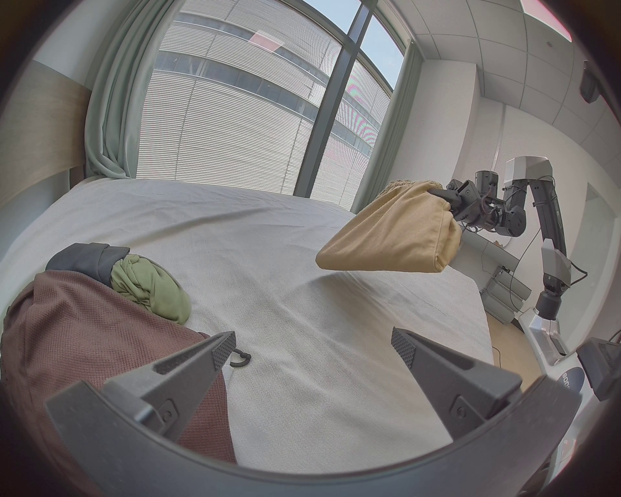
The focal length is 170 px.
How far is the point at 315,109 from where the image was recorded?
121.2 cm

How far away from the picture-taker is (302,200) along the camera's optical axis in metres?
1.30

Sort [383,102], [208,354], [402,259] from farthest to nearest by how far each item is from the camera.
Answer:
[383,102] > [402,259] > [208,354]

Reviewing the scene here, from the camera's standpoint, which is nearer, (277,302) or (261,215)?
(277,302)

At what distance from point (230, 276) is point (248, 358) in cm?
15.7

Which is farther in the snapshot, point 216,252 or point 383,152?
point 383,152

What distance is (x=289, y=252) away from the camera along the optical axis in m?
0.43

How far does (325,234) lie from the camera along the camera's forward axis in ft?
2.15

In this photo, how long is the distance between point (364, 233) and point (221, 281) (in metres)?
0.26

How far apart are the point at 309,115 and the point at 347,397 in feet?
5.57

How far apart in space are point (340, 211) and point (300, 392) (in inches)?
50.95

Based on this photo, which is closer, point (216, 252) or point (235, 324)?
point (235, 324)

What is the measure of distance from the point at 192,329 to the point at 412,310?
443mm

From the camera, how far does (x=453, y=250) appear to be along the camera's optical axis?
0.17 meters

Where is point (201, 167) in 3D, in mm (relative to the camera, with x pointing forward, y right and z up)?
(942, -737, 552)

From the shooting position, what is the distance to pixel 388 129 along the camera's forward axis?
155.5 cm

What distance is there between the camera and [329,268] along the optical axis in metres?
0.33

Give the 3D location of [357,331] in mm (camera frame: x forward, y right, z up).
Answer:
(261, 80, -140)

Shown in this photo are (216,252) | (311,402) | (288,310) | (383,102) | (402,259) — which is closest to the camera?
(311,402)

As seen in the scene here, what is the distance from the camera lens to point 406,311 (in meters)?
0.35

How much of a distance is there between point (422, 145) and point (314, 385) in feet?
7.96

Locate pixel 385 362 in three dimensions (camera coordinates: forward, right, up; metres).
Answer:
(0.213, 0.116, -0.174)

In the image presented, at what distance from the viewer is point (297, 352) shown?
7.83 inches
